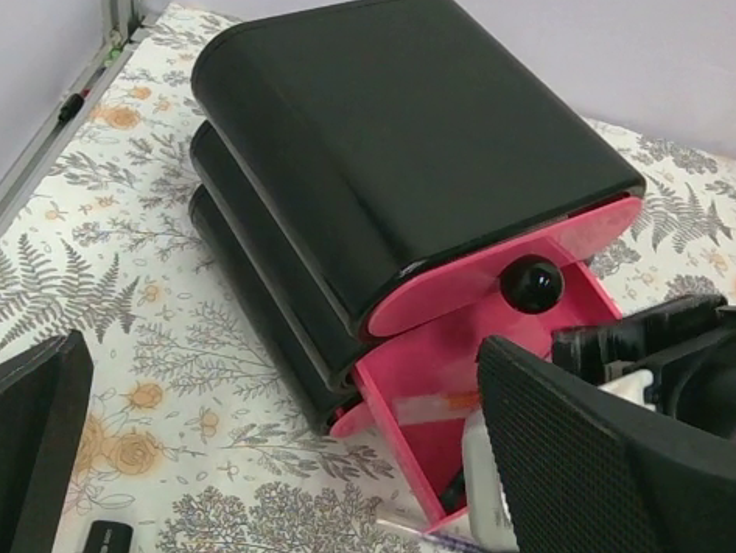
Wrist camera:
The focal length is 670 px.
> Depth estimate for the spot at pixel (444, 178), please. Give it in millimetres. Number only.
339
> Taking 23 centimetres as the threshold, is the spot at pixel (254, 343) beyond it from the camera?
Yes
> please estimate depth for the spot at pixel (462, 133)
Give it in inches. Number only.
14.3
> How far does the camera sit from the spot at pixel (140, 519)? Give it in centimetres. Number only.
38.3
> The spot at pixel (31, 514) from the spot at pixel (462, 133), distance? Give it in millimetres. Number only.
299
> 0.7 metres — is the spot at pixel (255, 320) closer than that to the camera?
Yes
